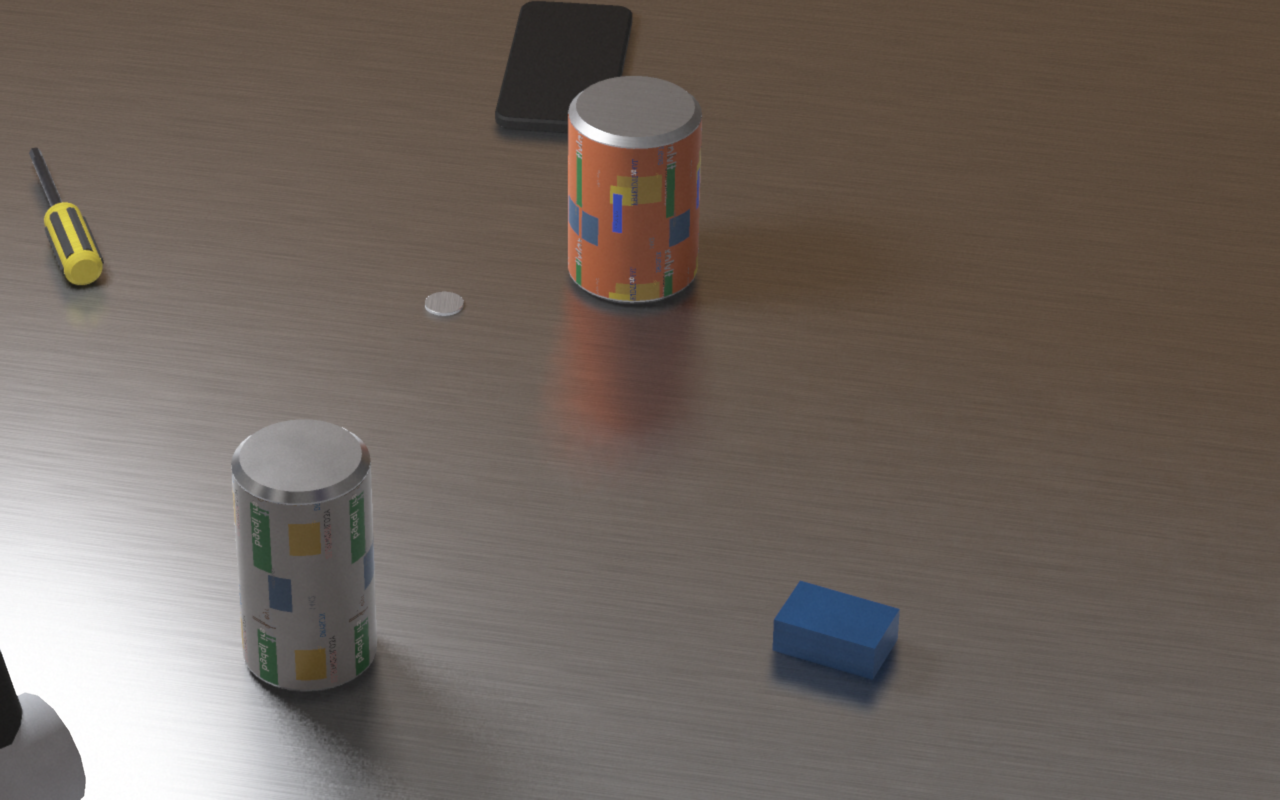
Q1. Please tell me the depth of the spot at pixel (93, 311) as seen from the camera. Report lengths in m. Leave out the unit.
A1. 2.05

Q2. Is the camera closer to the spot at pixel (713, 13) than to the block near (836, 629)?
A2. no

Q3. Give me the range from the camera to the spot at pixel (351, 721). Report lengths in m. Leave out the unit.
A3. 1.77

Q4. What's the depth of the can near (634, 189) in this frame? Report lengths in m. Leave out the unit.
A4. 2.01

